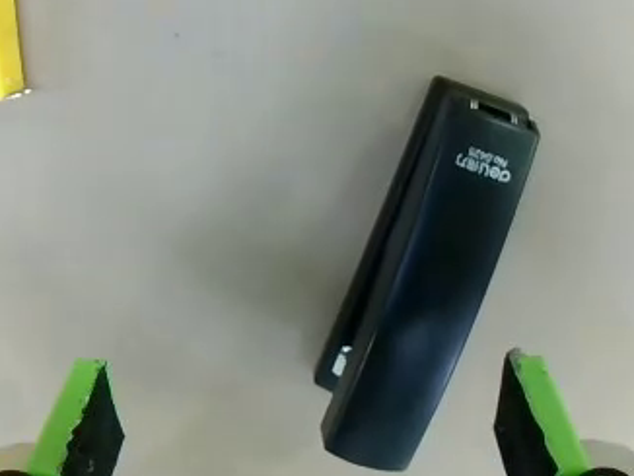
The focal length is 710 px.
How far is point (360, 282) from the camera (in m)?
0.23
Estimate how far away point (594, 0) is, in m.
0.21
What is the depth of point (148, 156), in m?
0.23
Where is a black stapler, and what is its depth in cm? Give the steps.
Position in the image: (405, 319)
Edge pixels: (347, 460), (495, 98)
Size in pixels = √((495 - 347)² + (460 - 98)²) = 391 px
Real size ≈ 11.6 cm
Distance = focal length · real size / size in pixels = 710 · 11.6 / 391 = 21.1 cm
